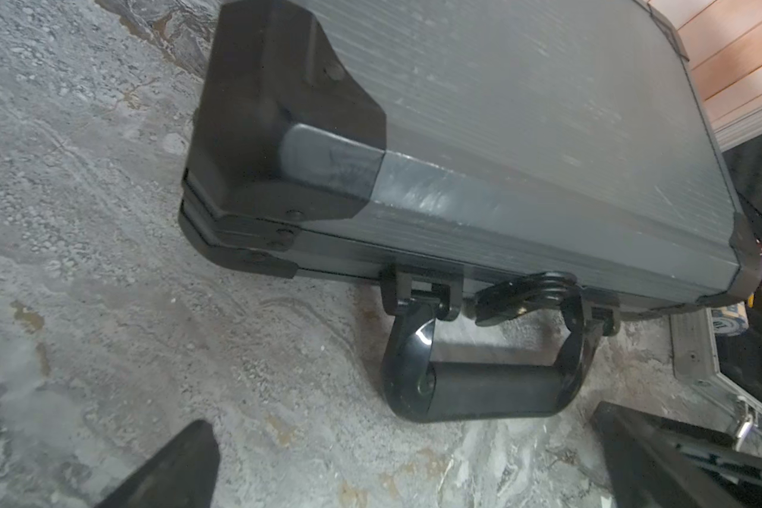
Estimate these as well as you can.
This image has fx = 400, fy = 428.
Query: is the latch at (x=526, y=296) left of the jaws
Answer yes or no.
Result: No
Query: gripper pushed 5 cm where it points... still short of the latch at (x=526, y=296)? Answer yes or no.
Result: Yes
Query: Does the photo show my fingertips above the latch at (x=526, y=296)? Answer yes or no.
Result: No
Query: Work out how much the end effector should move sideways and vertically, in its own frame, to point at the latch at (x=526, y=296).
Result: Right by 5.2 cm; down by 2.9 cm
